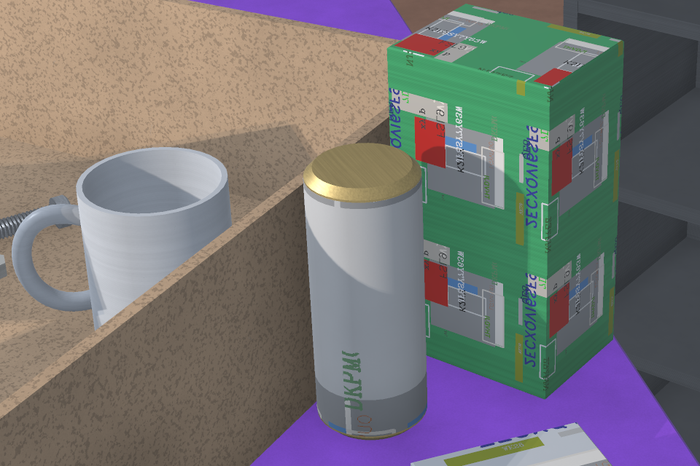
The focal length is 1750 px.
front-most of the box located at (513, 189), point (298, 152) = box located at (513, 189)
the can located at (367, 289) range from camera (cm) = 77.9
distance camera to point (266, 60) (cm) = 98.4
